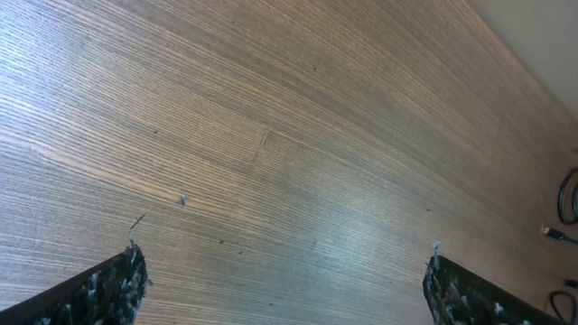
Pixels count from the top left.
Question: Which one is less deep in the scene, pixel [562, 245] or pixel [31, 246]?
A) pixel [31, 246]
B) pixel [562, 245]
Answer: A

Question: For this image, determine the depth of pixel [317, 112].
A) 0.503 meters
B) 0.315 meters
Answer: B

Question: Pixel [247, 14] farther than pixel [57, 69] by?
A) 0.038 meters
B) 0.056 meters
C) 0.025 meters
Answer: B

